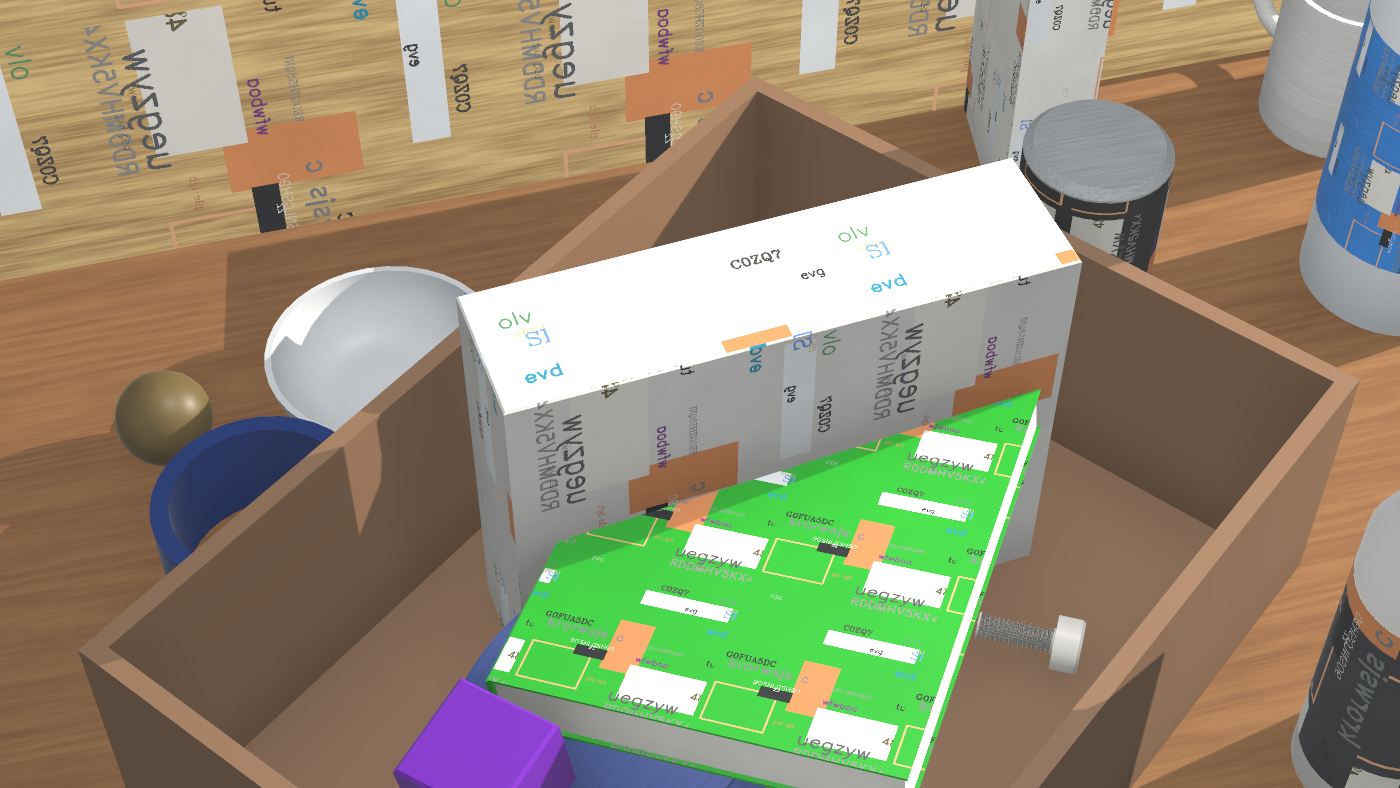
Prompt: So how far away from us is the book seen at 781,611 in this picture, in millimetres?
Response: 822

Prompt: Quick one: the ball seen at 162,415 nearer the lens than the box seen at 759,357?
Response: no

Prompt: What is the depth value of the bolt seen at 1053,641, in millimetres?
Response: 928

Prompt: closest to cam between the point at 1337,622 and the point at 229,517?
Response: point at 1337,622

Prompt: the camera and the point at 1252,487 less than 2000 mm apart?
Response: yes

Prompt: If I'm looking through this camera, how far away is the point at 613,739, in millimetres?
Response: 813

Prompt: Guess how far the point at 873,482 is from the lens. (Unit: millimetres)
Response: 864

Prompt: How far does the camera sit from the point at 345,476, in millimetres?
Response: 877

